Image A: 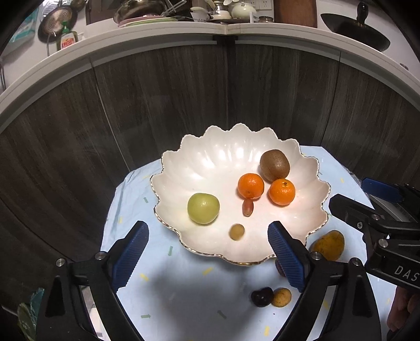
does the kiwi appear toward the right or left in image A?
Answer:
right
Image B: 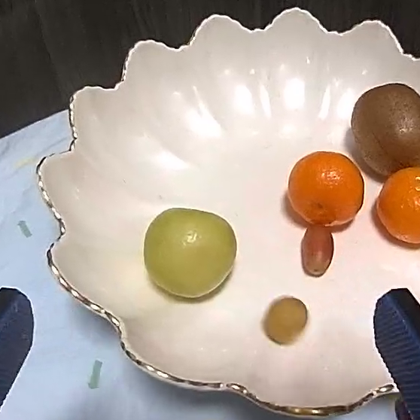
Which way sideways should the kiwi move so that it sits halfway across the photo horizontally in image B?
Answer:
left
